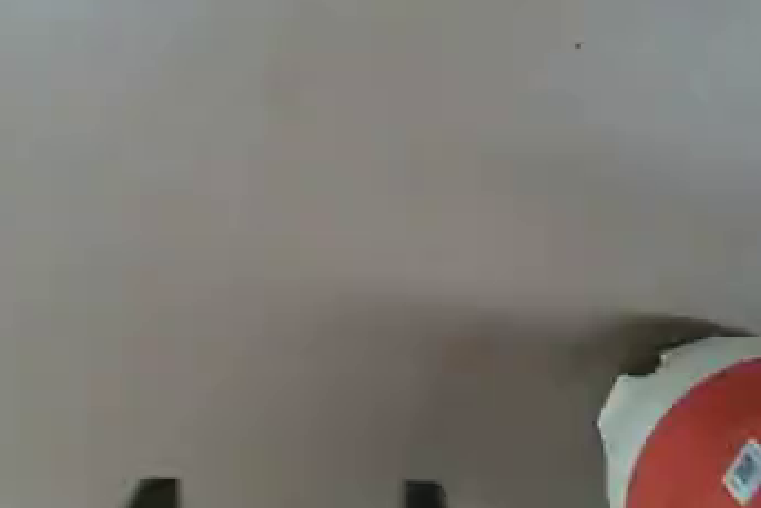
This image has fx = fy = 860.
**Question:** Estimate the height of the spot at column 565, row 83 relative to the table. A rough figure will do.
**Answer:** 0 cm

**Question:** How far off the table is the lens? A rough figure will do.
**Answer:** 54 cm

